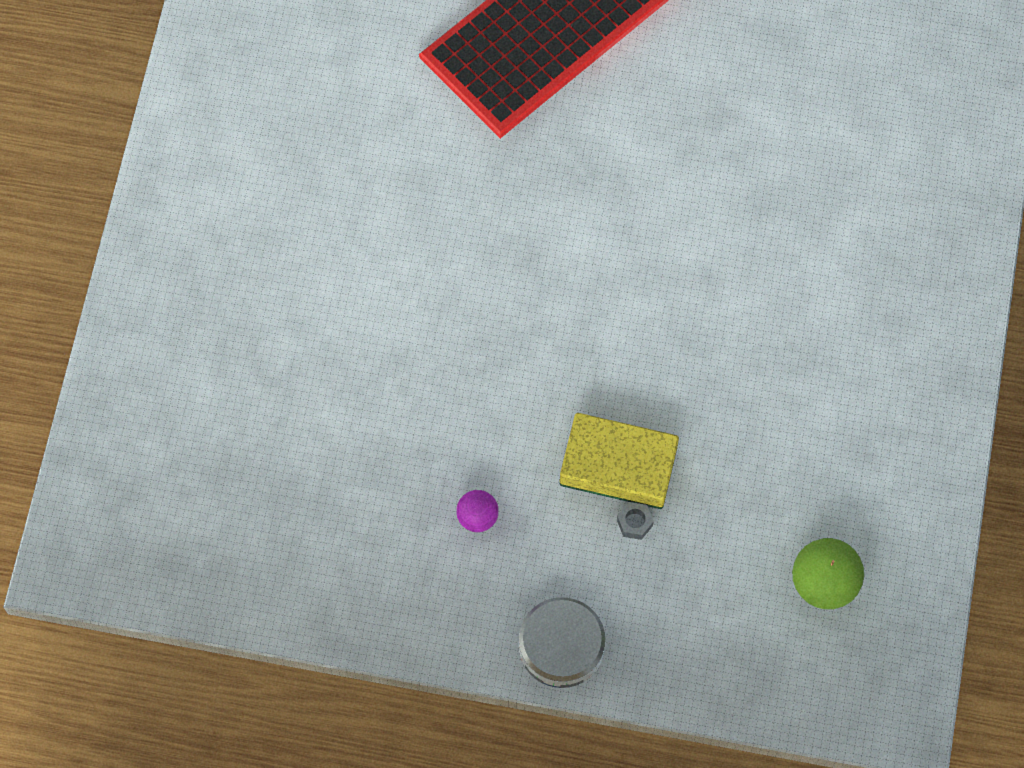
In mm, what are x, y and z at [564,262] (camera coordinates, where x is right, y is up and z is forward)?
(55, 127, 2764)

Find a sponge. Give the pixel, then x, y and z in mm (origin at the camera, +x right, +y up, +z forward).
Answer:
(618, 460), at (107, -77, 2651)

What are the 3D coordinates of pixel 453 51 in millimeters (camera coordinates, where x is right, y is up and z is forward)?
(-63, 357, 2834)

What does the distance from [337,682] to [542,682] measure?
3.192 ft

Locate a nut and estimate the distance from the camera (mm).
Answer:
[639,511], 2657 mm

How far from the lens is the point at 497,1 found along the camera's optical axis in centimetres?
285.6

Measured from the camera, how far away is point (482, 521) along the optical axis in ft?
8.621

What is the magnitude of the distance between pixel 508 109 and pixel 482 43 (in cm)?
8.3

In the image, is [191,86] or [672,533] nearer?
[672,533]

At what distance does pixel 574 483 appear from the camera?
2.658m

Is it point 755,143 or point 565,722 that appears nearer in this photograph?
point 755,143

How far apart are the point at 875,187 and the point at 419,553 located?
626 mm

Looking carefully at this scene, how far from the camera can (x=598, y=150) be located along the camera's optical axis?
2.809 metres

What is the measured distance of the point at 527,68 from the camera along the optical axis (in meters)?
2.824

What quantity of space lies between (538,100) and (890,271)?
1.361 ft

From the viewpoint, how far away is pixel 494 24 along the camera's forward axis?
2843mm

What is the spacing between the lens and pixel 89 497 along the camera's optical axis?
2.673 metres

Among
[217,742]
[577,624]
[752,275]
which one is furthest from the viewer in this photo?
[217,742]

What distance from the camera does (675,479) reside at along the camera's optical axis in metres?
2.680
